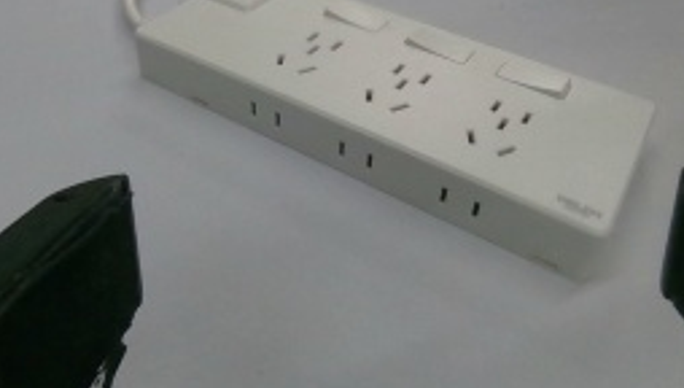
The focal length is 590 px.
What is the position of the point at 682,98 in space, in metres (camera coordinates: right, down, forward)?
(0.165, -0.046, 0.280)

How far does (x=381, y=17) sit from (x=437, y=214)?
108 mm

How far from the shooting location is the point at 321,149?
9.20 inches

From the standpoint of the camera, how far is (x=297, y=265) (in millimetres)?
202

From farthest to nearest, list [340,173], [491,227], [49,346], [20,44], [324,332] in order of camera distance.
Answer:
[20,44]
[340,173]
[491,227]
[324,332]
[49,346]

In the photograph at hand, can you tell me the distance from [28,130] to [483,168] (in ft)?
0.616

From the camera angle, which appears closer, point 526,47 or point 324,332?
point 324,332

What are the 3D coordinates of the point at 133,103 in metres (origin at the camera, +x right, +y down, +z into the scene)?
(-0.094, -0.041, 0.261)

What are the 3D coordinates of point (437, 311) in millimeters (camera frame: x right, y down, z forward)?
(31, 38, 192)

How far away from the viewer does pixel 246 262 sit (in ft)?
0.664

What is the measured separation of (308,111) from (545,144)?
0.294 ft

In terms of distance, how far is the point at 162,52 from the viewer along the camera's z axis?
25.5 centimetres

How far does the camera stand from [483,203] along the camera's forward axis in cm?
20.5

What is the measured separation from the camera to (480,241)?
8.38 inches

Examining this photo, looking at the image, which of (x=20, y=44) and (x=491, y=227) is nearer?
(x=491, y=227)

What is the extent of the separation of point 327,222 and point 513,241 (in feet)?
0.218

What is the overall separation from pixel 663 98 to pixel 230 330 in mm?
230

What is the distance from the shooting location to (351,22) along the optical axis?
0.884 ft

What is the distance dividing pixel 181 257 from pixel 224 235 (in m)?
0.017

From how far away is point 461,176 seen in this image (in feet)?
0.666

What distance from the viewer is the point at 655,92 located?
0.281 metres

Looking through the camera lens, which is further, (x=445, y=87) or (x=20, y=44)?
(x=20, y=44)

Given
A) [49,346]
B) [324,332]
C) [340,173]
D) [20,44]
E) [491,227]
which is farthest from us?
[20,44]
